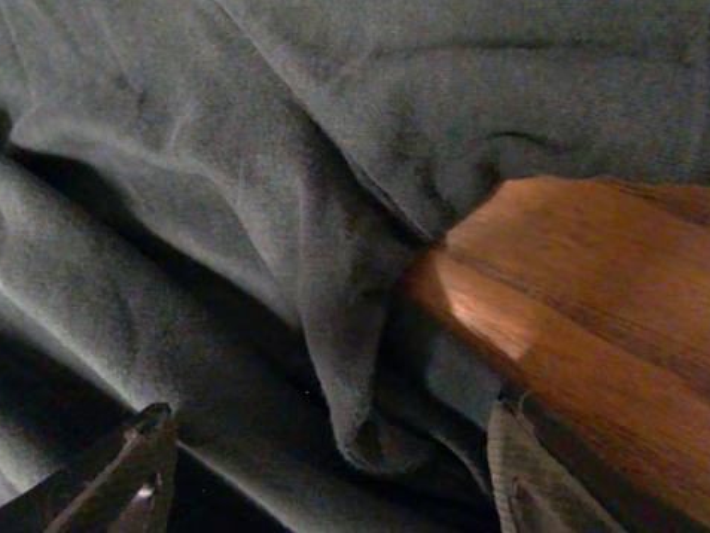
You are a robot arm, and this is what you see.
Lateral offset direction of the cloth near 165,173 relative to the TCP: left or right?
Left for the cloth near 165,173.
How far from the camera would you say the cloth near 165,173 is, in mm?
125mm.
wrist view, how much up or down to line the jaws with the cloth near 165,173, in mm?
Roughly 40mm up.
